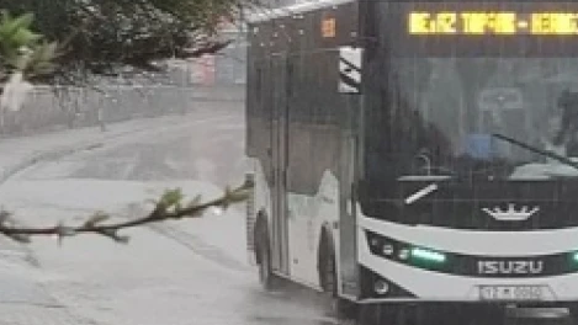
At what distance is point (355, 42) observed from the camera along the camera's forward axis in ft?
61.9

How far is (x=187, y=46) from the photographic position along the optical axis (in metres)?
7.81

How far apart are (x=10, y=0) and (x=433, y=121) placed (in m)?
11.8

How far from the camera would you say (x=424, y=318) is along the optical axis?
2036 centimetres

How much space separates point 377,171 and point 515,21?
1760mm

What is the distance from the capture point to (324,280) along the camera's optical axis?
2043 centimetres

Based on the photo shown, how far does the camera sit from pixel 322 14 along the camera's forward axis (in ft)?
66.1

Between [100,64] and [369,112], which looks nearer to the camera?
[100,64]

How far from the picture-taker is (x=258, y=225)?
78.6 ft

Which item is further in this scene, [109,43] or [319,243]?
[319,243]

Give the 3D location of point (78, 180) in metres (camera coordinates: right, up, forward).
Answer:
(-4.38, -0.37, 44.94)

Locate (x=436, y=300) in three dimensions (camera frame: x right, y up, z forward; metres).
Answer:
(1.27, -1.19, 18.66)

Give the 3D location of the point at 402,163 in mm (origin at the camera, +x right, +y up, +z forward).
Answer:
(971, -5, 18587)

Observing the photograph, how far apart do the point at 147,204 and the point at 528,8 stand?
620 inches

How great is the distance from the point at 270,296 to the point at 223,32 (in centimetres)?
1511

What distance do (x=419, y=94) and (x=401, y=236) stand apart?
1235 mm

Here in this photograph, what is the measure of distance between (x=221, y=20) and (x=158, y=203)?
4.65 m

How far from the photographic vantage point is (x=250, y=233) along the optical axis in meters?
24.5

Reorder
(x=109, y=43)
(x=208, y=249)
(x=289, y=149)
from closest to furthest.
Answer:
(x=109, y=43) < (x=289, y=149) < (x=208, y=249)

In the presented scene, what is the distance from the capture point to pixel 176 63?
809 cm

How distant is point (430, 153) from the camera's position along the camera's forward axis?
1856 centimetres

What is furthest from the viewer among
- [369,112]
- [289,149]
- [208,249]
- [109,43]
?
[208,249]
